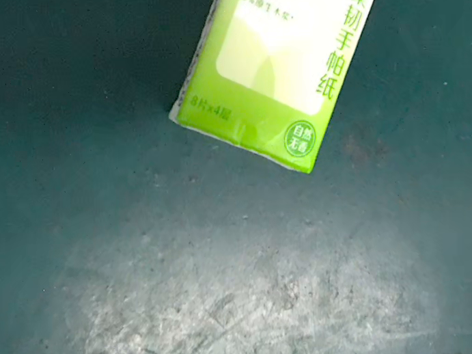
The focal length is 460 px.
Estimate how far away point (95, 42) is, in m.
0.16
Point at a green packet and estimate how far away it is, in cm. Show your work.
Pixel: (287, 16)
Edges: (210, 11), (349, 63)
Span in pixels = √((349 - 210)² + (63 - 11)²) = 148 px
Physical span ≈ 5.0 cm
Distance from the camera = focal length × physical span / span in pixels = 460 × 5.0 / 148 = 15.5 cm
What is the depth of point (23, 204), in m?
0.16
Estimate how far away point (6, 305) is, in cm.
16.1
